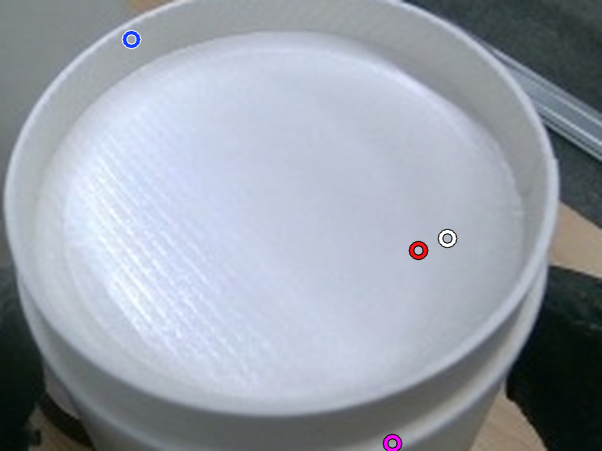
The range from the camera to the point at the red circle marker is 0.08 metres.
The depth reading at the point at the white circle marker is 0.07 metres.
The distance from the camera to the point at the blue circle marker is 0.08 metres.
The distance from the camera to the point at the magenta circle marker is 0.06 metres.
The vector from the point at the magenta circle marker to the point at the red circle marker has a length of 0.03 metres.
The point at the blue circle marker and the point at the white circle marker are 0.04 metres apart.
